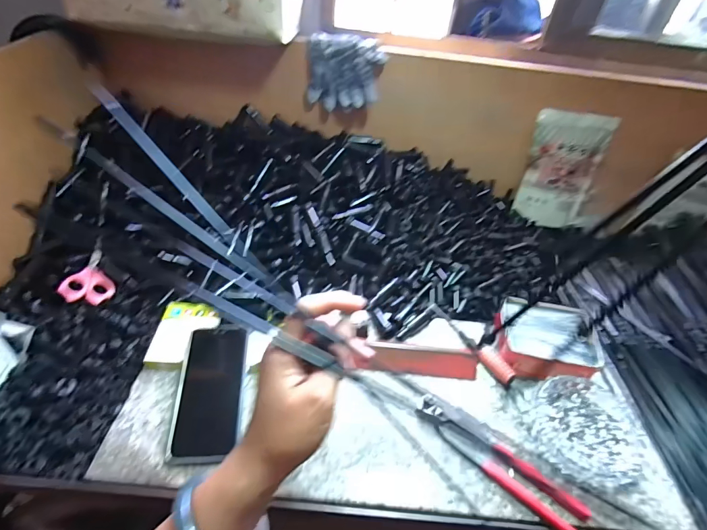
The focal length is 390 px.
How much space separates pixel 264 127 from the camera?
0.753 meters

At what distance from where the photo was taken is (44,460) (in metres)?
0.414

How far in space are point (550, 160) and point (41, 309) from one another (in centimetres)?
86.7

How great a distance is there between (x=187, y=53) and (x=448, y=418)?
833 mm

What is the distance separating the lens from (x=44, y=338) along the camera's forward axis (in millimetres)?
500

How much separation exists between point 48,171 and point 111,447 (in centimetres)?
44.3

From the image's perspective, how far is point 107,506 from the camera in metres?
0.708

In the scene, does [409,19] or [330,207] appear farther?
[409,19]

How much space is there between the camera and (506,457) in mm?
438

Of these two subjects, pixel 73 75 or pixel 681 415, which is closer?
pixel 681 415

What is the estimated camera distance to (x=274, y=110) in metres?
0.754

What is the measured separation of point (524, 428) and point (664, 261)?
1.406ft

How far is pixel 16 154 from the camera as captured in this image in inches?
20.81

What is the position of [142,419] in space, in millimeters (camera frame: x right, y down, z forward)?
(-244, 179, 447)

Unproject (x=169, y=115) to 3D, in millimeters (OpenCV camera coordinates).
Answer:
(-346, -281, 729)

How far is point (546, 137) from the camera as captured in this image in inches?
28.32

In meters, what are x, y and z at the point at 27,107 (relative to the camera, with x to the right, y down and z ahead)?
(-0.466, -0.226, 0.555)

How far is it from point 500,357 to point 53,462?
53.3 cm

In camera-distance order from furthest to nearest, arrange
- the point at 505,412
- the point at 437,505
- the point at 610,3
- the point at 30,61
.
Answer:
the point at 610,3 → the point at 30,61 → the point at 505,412 → the point at 437,505

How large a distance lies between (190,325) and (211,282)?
0.238 ft

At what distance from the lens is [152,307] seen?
0.578 m

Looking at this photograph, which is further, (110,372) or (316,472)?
(110,372)

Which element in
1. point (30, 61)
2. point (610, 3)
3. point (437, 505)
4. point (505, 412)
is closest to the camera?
point (437, 505)
